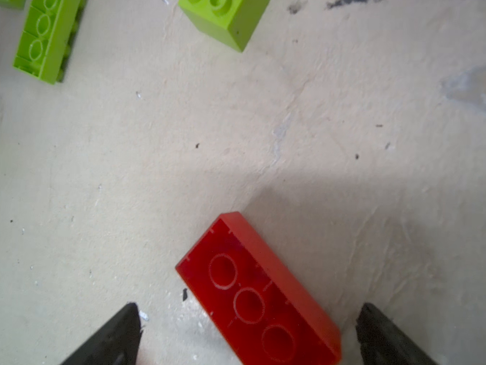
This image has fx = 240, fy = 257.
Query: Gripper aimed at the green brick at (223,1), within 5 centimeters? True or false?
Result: False.
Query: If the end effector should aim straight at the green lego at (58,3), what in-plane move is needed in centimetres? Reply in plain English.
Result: Move the gripper 12.0 centimeters to the left and 11.5 centimeters up.
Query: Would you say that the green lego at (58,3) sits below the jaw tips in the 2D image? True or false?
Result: False.
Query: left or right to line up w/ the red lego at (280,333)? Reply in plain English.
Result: I'm going with right.
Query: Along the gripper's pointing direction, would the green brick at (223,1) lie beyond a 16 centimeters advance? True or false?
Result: False.
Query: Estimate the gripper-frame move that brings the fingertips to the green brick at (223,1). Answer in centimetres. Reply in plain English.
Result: Measured from the fingertips in the gripper's own frame, the green brick at (223,1) lies 1.0 centimeters to the left, 10.7 centimeters up and 6.5 centimeters forward.
